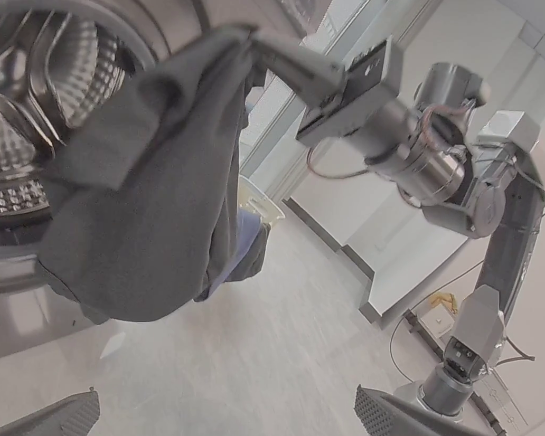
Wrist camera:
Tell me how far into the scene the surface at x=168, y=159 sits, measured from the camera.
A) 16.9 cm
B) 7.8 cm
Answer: A
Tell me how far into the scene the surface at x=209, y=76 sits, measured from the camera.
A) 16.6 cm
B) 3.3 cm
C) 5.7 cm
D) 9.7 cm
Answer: A
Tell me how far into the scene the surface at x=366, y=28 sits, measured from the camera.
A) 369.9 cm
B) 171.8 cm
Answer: B
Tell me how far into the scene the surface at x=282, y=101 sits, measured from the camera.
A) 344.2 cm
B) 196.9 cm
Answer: B
